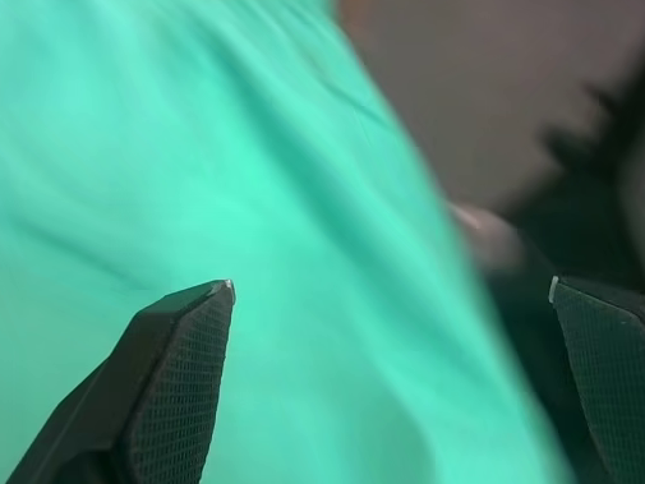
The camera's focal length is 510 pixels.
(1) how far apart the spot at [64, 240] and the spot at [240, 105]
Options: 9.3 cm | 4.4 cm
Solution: 9.3 cm
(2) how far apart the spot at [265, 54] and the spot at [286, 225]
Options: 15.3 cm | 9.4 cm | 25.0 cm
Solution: 9.4 cm
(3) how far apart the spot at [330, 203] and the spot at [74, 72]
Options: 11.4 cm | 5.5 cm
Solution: 11.4 cm
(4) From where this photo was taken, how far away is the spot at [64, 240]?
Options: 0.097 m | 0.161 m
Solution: 0.161 m
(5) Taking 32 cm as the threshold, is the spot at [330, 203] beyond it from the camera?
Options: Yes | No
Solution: No
